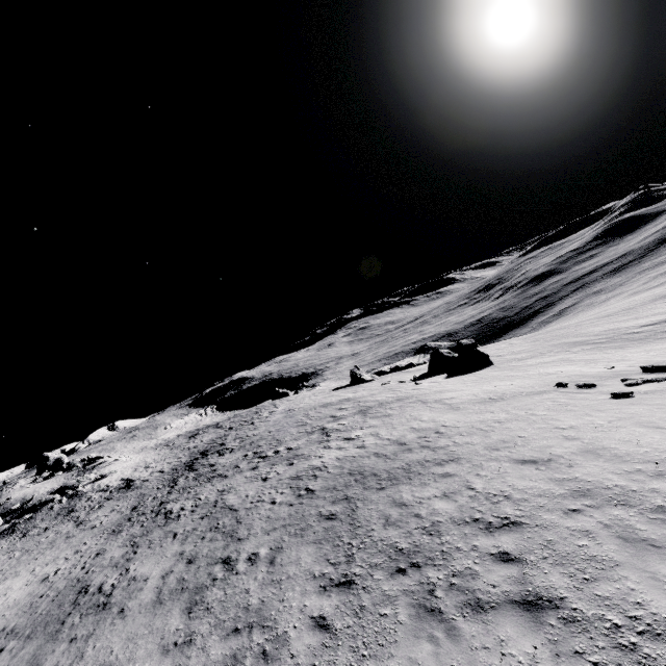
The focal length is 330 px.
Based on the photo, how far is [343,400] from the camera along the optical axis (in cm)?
3112

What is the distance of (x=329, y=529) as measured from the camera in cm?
1049

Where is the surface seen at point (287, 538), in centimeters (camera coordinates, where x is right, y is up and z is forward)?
(-148, -674, 1092)

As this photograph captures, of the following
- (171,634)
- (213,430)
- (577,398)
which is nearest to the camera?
(171,634)

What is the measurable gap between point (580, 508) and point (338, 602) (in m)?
5.80

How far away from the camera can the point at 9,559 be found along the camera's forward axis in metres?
24.1

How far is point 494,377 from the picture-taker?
1004 inches

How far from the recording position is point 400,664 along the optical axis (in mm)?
5555

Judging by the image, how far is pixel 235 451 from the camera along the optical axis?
1085 inches

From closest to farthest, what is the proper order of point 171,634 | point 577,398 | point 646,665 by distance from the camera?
point 646,665, point 171,634, point 577,398

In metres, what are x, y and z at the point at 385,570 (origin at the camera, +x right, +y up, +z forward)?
(1.23, -5.58, 7.81)

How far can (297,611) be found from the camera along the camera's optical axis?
7613 millimetres

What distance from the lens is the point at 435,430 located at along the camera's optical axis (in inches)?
602

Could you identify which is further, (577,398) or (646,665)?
(577,398)

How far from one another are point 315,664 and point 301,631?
37.9 inches

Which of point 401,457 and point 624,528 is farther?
point 401,457

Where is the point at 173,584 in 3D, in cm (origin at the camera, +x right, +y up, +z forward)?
(-533, -838, 1110)

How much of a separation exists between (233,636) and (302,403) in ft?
96.8

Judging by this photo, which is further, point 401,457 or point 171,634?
point 401,457

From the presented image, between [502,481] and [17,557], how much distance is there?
109ft

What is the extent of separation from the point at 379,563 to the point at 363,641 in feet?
6.50

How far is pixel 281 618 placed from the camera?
7586 mm

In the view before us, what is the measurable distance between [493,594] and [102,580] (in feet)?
51.9
